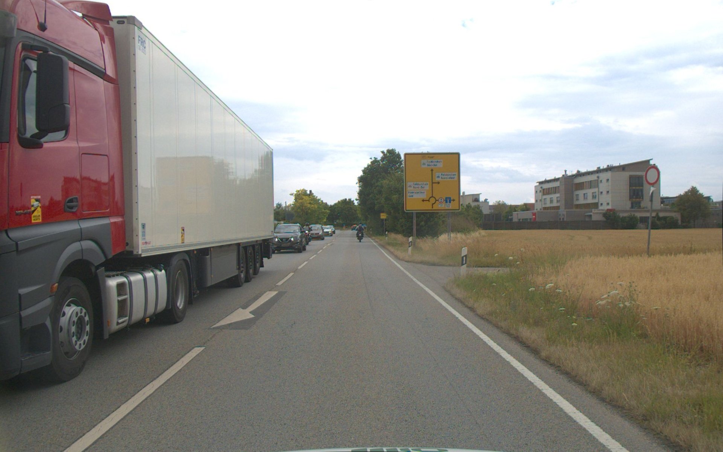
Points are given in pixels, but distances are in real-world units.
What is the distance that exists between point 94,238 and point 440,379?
3902mm

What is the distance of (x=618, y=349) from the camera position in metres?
6.88

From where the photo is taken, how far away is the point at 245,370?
21.0 ft

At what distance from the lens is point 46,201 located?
560cm

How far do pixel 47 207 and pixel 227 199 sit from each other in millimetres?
7525

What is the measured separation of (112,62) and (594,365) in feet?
20.7

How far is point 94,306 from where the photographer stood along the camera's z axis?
6510 mm

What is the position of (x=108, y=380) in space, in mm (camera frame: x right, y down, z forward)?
(-2537, 1474, 5956)

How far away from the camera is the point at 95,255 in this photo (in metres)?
6.56

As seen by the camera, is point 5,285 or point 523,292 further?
point 523,292

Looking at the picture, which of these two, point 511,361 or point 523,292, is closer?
point 511,361

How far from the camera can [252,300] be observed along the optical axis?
12.2 meters

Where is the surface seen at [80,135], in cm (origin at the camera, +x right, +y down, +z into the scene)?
(-274, -79, 580)

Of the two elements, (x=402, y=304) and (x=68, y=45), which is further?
(x=402, y=304)

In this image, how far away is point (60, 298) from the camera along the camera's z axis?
5713mm

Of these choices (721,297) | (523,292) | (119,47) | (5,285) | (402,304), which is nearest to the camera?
(5,285)

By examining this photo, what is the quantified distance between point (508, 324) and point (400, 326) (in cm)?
162

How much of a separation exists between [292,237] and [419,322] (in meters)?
25.4

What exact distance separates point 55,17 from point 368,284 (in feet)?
34.7

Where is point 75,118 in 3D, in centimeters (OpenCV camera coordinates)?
(-278, -95, 578)

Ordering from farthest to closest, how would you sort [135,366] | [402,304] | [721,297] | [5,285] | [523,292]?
[523,292] → [402,304] → [721,297] → [135,366] → [5,285]

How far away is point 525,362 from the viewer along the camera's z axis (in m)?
6.82

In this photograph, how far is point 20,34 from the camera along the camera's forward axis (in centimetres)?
565
